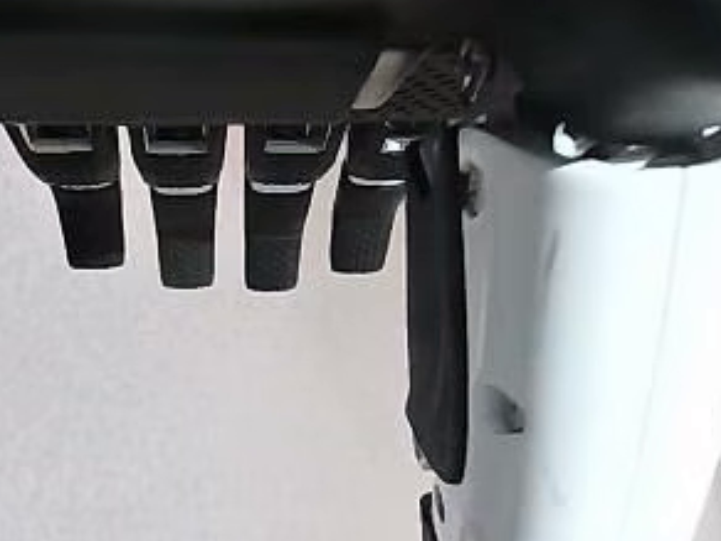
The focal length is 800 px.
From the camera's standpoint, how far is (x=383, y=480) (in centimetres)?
101.2

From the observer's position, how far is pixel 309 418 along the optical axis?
0.946 meters

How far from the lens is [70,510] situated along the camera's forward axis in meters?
0.685

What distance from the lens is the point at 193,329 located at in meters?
0.852

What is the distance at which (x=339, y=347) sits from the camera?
3.340 feet

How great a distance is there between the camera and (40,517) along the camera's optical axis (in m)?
0.661

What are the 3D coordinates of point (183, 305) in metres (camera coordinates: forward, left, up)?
(0.848, 0.189, -0.038)

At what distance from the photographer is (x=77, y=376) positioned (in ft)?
2.381

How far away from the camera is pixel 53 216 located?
749 mm

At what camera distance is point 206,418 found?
0.832m
